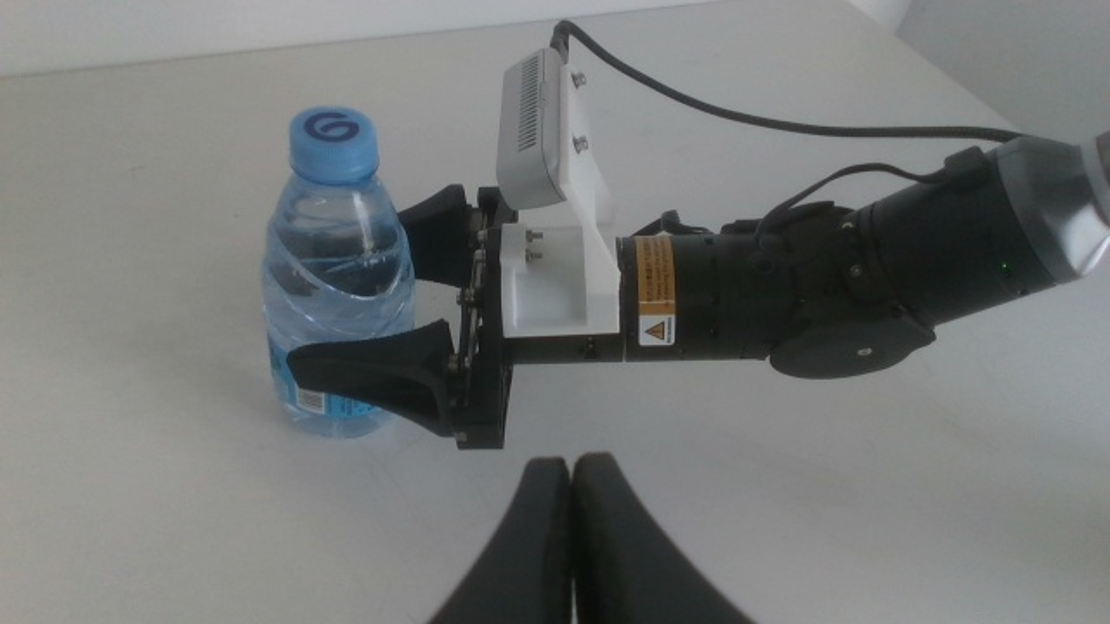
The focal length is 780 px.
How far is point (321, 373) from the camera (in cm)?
32.7
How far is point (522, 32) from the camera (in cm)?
67.1
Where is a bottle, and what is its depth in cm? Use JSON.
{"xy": [337, 262], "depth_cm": 30.6}
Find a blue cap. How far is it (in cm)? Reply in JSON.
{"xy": [333, 136], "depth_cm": 27.1}
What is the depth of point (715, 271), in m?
0.306
